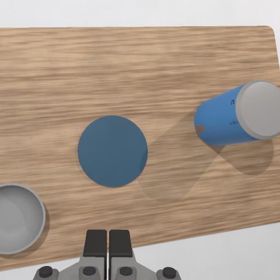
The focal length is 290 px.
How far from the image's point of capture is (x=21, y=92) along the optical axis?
38.7cm

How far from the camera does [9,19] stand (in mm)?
393

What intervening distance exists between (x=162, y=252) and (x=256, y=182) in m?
0.19

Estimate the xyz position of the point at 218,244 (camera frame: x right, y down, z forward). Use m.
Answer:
(0.118, 0.157, 0.456)

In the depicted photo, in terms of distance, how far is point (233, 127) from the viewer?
375 mm

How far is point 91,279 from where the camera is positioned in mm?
95

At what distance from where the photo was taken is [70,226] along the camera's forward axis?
391mm

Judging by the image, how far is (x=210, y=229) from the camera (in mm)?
452

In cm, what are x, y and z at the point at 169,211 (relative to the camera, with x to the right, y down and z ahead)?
(4.2, 10.6, 43.5)

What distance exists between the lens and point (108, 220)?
0.41m

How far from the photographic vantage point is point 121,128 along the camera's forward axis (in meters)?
0.42

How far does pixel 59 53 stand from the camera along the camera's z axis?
40.8cm

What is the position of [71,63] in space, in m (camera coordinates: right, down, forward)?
(-0.098, -0.110, 0.412)
